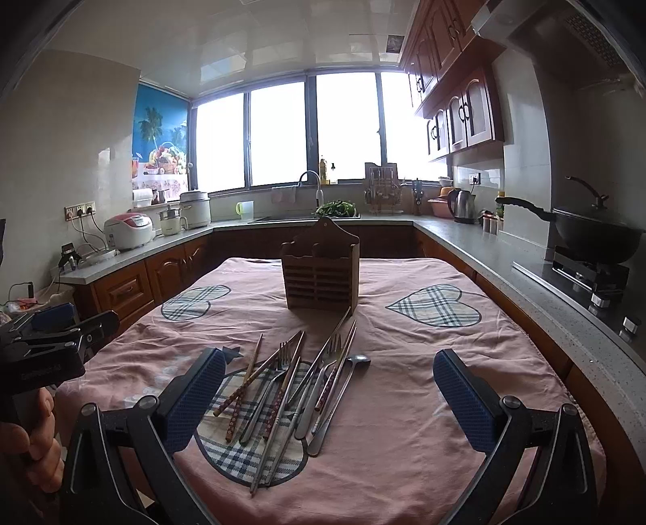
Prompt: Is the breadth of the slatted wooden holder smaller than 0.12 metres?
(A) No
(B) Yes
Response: (A)

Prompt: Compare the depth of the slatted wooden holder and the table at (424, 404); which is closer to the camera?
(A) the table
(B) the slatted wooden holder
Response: (A)

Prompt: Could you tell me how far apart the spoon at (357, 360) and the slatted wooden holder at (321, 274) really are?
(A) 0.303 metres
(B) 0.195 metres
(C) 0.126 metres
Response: (B)

